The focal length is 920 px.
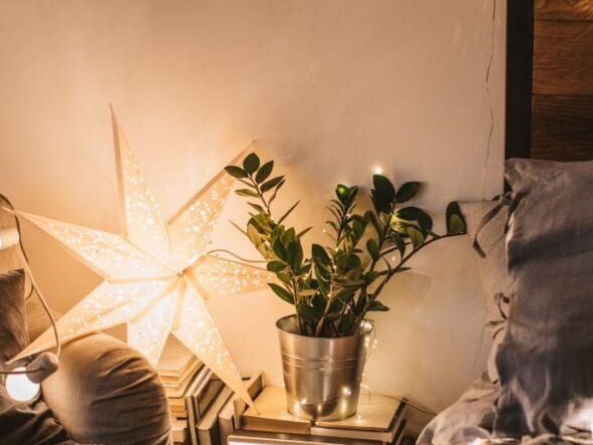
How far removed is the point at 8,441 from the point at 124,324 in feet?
2.52

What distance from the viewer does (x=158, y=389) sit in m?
1.83

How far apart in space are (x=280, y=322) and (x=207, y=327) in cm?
17

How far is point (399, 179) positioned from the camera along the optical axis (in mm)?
2214

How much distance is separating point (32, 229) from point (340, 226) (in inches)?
34.2

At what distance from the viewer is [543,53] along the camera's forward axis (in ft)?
6.78

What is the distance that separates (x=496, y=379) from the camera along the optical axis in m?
1.82

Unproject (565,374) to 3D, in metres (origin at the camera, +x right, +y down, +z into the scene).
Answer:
(0.45, 0.26, 1.55)

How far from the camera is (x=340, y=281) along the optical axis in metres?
2.02

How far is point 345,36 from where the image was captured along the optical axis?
2.18 meters

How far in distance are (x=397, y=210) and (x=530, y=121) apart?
364 millimetres

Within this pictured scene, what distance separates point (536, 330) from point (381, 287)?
1.90 feet

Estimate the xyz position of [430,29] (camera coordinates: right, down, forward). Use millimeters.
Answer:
(309, -442, 2135)

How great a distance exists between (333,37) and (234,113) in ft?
1.00

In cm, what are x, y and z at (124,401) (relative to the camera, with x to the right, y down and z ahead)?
(-33, 35, 178)

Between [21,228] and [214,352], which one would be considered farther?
[21,228]

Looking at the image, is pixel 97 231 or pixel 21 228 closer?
pixel 97 231

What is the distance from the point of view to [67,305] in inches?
98.6

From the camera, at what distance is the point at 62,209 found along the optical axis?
244cm

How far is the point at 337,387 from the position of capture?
6.73 feet
